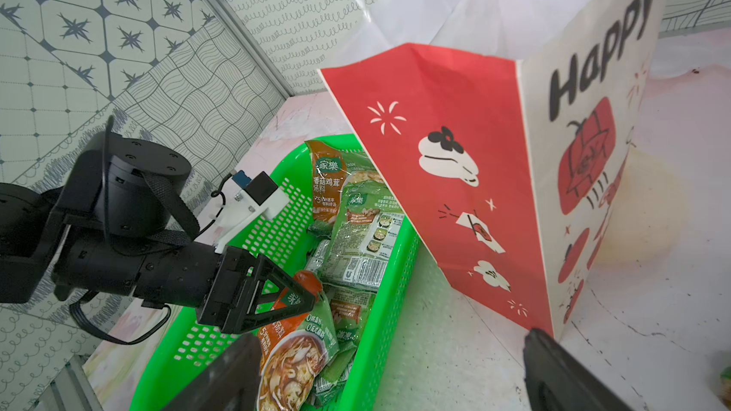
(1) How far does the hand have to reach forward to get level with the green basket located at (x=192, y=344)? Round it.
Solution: Looks like 16cm.
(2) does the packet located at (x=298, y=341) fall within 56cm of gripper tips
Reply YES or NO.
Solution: YES
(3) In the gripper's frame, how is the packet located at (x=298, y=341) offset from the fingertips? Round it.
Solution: The TCP reaches the packet located at (x=298, y=341) after a tool-frame translation of 10cm to the left, 20cm down and 14cm forward.
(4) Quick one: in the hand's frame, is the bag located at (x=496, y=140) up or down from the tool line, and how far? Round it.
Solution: The up/down move of the end effector in its own frame that lines it up with the bag located at (x=496, y=140) is 5cm up.
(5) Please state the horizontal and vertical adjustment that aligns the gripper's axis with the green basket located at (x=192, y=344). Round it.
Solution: The sideways and vertical offset from the gripper's axis to the green basket located at (x=192, y=344) is 23cm to the left and 23cm down.
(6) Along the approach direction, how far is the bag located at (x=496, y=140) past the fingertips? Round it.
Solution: 5cm along the approach axis.
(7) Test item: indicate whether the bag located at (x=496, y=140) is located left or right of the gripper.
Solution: Right, no doubt.
